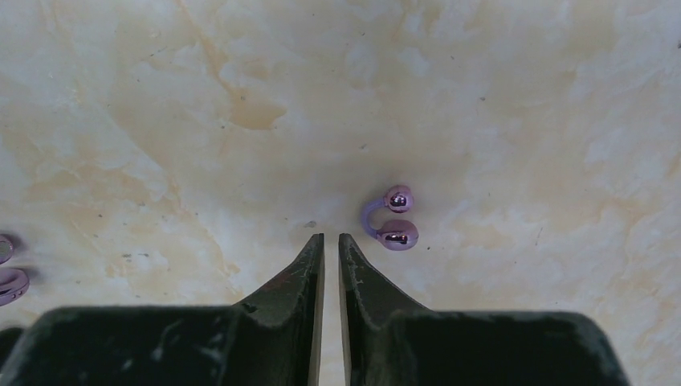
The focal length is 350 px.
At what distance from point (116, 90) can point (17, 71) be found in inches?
1.15

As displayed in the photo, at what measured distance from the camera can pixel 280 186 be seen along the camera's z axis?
0.495 feet

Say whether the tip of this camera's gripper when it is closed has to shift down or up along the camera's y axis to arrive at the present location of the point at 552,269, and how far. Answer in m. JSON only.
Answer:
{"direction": "down", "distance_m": 0.024}

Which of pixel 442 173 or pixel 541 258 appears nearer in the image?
pixel 442 173

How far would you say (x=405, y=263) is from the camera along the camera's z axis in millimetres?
185

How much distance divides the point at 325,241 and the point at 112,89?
0.347 feet

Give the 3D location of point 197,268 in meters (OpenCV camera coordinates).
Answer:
(-0.068, 0.035, 0.164)

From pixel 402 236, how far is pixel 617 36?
0.124 meters

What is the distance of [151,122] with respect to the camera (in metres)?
0.129

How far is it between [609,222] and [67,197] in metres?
0.271

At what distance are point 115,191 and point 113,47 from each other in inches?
2.20

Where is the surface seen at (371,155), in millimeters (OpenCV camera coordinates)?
(13, -17, 151)

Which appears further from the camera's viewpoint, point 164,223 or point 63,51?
point 164,223

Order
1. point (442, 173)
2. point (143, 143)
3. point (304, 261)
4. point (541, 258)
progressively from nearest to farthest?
1. point (304, 261)
2. point (143, 143)
3. point (442, 173)
4. point (541, 258)

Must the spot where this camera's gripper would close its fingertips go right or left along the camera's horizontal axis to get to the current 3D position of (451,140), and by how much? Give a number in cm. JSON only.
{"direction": "right", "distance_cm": 5.3}

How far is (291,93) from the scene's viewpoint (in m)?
0.133

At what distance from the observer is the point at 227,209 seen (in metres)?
0.152

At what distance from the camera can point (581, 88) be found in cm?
15.2

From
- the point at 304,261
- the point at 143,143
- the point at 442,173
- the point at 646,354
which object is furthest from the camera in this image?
the point at 646,354

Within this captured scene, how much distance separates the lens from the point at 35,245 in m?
0.145

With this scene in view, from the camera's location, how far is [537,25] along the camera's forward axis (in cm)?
13.6

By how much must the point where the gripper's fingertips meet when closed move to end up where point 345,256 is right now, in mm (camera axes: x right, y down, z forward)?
(6, 0, -31)

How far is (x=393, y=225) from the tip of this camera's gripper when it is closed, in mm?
34

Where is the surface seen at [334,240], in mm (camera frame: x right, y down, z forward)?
(-3, 22, 170)

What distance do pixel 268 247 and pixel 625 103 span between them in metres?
0.181

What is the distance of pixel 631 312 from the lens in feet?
0.809
